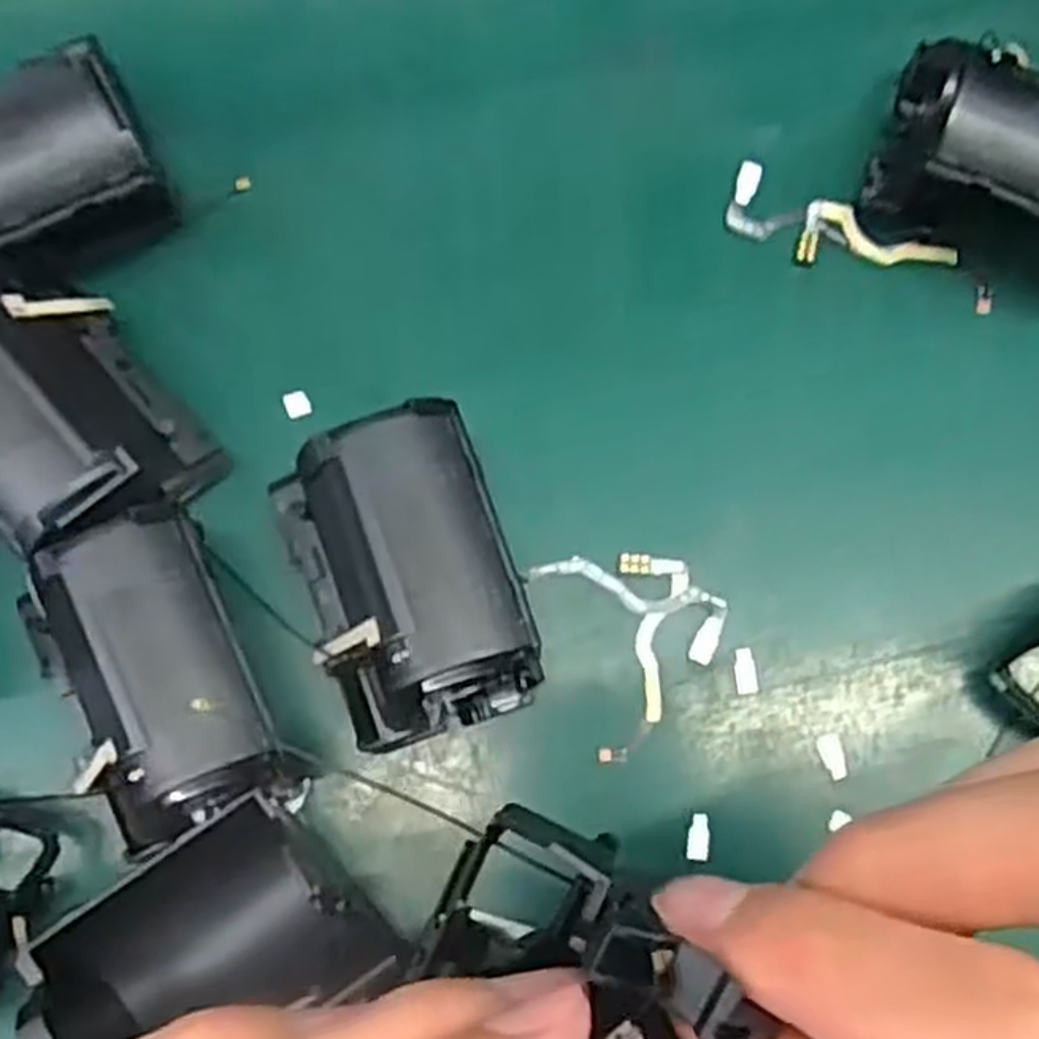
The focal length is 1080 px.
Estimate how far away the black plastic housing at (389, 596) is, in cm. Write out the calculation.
Opposite edges: (351, 421), (457, 726)
Physical size ≈ 7.6 cm
Size in the image = sqrt((457 - 351)^2 + (726 - 421)^2) = 323 px
Distance from the camera = focal length * physical size / size in the image = 1080 * 7.6 / 323 = 25.4 cm
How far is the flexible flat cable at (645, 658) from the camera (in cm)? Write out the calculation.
Opposite edges: (548, 562), (625, 758)
Physical size ≈ 5.4 cm
Size in the image = sqrt((625 - 548)^2 + (758 - 562)^2) = 211 px
Distance from the camera = focal length * physical size / size in the image = 1080 * 5.4 / 211 = 27.6 cm
